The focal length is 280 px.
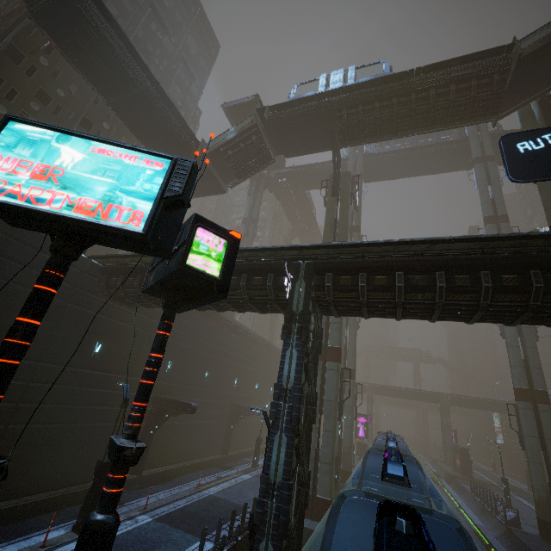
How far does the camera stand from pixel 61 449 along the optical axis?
14.9 metres

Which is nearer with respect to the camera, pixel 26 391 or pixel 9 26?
pixel 26 391

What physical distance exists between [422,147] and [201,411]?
1737 inches

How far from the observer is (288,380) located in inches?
427

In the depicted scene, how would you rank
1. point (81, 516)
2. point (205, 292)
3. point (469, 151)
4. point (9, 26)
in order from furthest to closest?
point (469, 151)
point (9, 26)
point (81, 516)
point (205, 292)

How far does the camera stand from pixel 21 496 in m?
13.3

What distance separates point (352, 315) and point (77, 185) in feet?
37.4

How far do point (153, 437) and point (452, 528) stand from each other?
2176cm

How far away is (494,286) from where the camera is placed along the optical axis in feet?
30.7

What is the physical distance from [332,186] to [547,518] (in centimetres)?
3032

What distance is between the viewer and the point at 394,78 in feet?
70.2

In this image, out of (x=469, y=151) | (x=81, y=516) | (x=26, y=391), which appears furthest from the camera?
(x=469, y=151)

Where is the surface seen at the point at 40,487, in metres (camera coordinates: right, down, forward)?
(-11.96, 10.81, 14.04)

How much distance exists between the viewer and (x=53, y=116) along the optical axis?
2473 cm

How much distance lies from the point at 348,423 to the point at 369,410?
37.4m

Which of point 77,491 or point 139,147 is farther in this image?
point 77,491

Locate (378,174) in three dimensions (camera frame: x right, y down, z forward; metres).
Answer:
(16.54, -16.26, 44.28)

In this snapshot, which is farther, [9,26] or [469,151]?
[469,151]

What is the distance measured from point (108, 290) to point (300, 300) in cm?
1182

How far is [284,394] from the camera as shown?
10.4m

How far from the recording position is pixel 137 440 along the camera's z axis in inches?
205

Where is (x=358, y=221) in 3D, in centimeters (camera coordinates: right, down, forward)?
(1094, -709, 3628)

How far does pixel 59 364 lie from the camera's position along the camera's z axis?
15.1m
